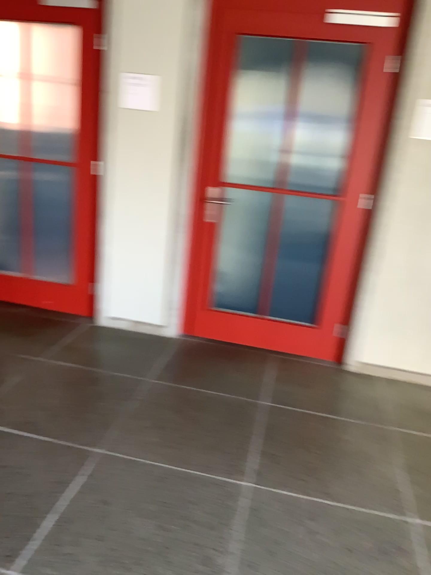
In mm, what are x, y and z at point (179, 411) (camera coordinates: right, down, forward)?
(-195, 662, 2549)

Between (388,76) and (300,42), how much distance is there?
539mm

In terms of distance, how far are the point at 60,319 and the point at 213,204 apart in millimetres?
1404

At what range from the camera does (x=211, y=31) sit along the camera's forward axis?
290cm

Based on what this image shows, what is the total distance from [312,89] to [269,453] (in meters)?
2.07

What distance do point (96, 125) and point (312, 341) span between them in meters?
2.06

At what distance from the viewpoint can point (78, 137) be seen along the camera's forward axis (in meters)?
3.26

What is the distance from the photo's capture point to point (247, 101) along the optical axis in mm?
3760

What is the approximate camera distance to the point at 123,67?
9.92ft

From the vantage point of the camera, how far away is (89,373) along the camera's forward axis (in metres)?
2.83

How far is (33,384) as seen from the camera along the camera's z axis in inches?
104

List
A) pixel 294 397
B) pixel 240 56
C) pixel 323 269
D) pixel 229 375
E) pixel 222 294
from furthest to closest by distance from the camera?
pixel 222 294 → pixel 240 56 → pixel 323 269 → pixel 229 375 → pixel 294 397

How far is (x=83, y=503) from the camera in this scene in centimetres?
188

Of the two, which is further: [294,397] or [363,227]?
[363,227]

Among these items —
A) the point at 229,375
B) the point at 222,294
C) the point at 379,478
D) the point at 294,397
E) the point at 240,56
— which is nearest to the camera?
the point at 379,478

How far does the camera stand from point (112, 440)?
2264mm

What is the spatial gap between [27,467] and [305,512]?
117 centimetres

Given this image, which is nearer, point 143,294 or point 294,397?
point 294,397

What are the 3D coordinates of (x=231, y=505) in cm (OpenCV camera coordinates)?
(6, 88, 194)

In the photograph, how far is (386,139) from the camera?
9.41 feet

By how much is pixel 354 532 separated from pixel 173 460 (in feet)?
2.66

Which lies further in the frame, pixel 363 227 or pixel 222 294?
pixel 222 294

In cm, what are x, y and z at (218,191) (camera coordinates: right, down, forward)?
(1, -63, 318)
